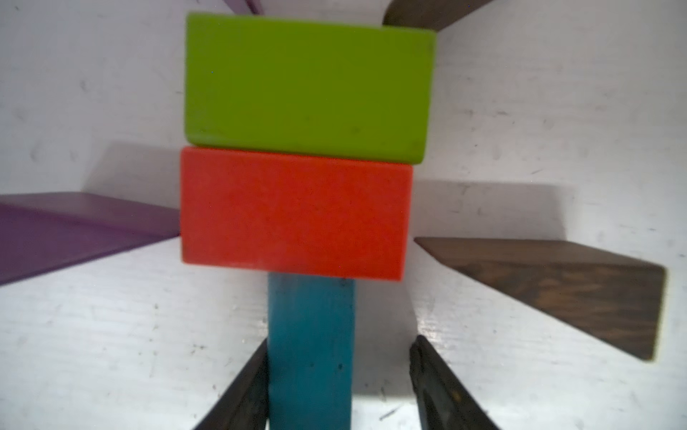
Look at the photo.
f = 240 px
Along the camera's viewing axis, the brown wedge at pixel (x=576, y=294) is 6 cm out.
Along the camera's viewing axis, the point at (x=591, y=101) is 8 cm out.
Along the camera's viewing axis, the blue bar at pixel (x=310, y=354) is 8 cm out.
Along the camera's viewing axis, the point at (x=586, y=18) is 8 cm out.
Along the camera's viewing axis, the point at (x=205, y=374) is 9 cm out.
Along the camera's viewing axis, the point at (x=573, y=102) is 8 cm out.
